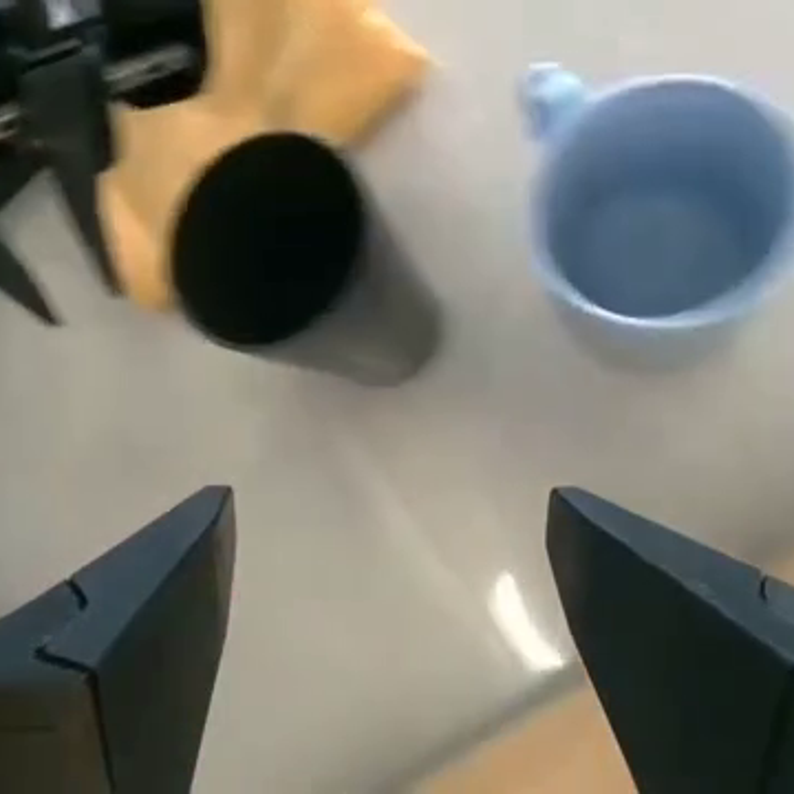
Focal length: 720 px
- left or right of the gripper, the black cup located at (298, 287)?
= left
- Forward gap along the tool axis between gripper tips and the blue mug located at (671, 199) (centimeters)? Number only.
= 22.7
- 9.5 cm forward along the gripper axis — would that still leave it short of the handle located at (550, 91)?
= Yep
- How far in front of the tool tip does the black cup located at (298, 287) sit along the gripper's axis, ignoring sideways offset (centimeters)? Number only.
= 22.3
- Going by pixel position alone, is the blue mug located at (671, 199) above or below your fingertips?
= Above
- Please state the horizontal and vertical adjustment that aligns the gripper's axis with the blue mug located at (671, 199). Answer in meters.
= right 0.132; up 0.028
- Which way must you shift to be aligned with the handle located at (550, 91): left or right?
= right
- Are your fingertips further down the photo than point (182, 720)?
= Nope
